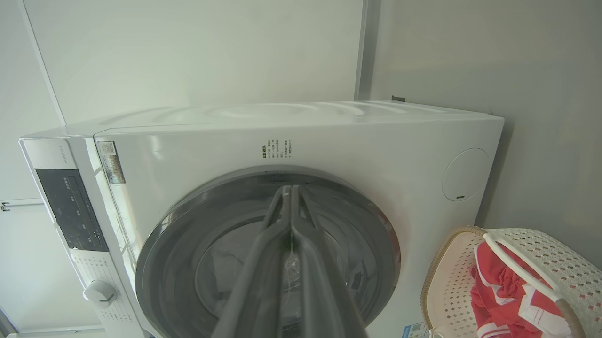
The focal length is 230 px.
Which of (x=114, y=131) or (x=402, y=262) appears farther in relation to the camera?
(x=402, y=262)

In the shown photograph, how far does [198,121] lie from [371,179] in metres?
0.331

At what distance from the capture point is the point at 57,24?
2.327 feet

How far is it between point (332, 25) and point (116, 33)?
29.43 inches

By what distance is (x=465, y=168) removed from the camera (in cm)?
45.8

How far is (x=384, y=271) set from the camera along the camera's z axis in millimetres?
477

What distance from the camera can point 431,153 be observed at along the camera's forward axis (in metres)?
0.436

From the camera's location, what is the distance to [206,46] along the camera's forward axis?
807 mm

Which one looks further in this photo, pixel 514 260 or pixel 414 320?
pixel 414 320

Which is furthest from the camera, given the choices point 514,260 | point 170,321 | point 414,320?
point 414,320

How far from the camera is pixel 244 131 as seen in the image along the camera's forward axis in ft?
1.220

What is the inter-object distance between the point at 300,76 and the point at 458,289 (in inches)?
33.10

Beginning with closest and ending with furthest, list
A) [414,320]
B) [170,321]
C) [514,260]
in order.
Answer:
[514,260] → [170,321] → [414,320]

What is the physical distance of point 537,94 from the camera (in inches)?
15.35

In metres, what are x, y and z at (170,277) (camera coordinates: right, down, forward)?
(-0.241, 0.164, 0.416)

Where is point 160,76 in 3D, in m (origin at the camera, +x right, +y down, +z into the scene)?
(-0.513, -0.403, 0.821)

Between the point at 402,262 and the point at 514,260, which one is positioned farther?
the point at 402,262

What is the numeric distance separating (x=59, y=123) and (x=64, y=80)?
15.7 centimetres

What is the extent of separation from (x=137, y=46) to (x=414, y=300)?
1.165 metres

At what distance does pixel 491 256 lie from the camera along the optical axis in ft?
1.312

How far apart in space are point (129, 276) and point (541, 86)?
843 mm

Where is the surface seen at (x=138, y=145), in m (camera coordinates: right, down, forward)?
(-0.255, -0.065, 0.356)

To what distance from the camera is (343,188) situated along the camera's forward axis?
399 mm
